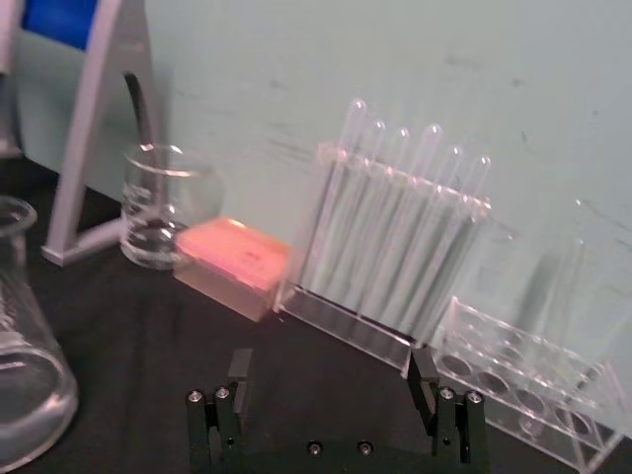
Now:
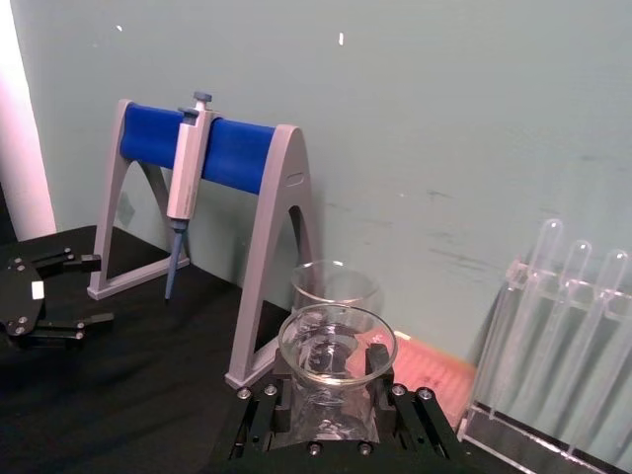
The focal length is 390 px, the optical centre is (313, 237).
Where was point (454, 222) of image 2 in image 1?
[289, 113]
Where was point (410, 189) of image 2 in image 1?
[252, 78]
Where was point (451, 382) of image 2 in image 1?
[274, 260]
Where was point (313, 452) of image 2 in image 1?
on the gripper
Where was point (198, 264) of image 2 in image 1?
[32, 157]
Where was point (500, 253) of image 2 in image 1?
[325, 144]
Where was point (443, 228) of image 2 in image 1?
[280, 119]
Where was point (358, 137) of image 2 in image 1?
[207, 20]
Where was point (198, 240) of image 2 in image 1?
[33, 131]
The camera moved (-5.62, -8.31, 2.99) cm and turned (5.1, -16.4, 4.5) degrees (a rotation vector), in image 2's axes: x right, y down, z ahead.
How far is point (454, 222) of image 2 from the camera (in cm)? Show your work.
Match in image 1: (289, 113)
Lens distortion: small
With the camera's turn undone = (289, 113) rotated by (-5.1, 16.4, -4.5) degrees = (393, 146)
Shift in y = 146 - 222 = -76 px
Pixels from centre = 146 - 237 = -91 px
Depth = (focal length × move down - pixels from centre × move ahead) / shift = (390 × (-8.31) - (-91) × 2.99) / (-76) = (-3240.9 - (-272.09)) / (-76) = -2968.81 / (-76) = 39.1 cm
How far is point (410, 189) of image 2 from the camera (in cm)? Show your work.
Match in image 1: (252, 78)
Lens distortion: small
With the camera's turn undone = (252, 78) rotated by (-5.1, 16.4, -4.5) degrees = (354, 119)
Shift in y = 119 - 189 = -70 px
Pixels from centre = 119 - 237 = -118 px
Depth = (focal length × move down - pixels from centre × move ahead) / shift = (390 × (-8.31) - (-118) × 2.99) / (-70) = (-3240.9 - (-352.82)) / (-70) = -2888.08 / (-70) = 41.3 cm
